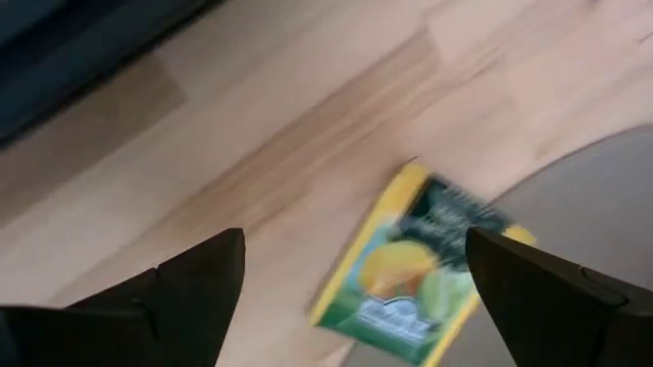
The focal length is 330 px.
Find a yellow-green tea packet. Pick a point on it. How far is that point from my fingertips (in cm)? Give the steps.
Where the fingertips would meet: pixel (359, 244), depth ≈ 11.0 cm
Yellow-green tea packet: pixel (418, 267), depth ≈ 12.8 cm
Forward = object depth - fingertip depth = 12.8 - 11.0 = 1.8 cm
Right of the fingertips ≈ 2.5 cm
Down from the fingertips ≈ 1.2 cm
Straight-line distance = √(forward² + right² + down²) = √(1.8² + 2.5² + 1.2²) = 3.3 cm
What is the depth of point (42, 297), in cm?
10.5
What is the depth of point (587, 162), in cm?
13.8
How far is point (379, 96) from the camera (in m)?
0.11
